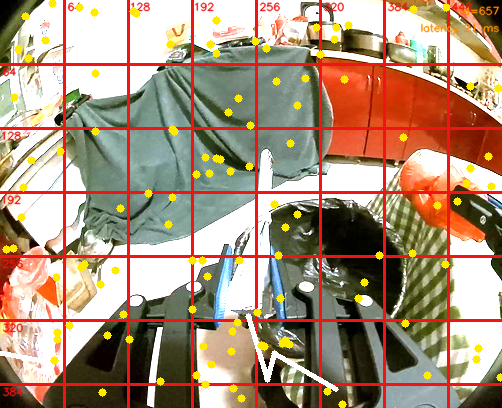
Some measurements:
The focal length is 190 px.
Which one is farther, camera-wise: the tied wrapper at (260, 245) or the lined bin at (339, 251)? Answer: The lined bin.
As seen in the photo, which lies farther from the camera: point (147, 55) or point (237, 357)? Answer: Point (147, 55).
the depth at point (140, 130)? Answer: 41.4 in.
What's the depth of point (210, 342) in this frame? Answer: 21.8 in.
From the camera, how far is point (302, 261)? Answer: 11.9 in.
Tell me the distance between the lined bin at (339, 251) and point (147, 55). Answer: 83.1 in.
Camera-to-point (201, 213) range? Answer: 41.4 in.
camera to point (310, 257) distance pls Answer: 11.9 in.
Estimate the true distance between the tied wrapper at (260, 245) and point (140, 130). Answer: 50.6 in.
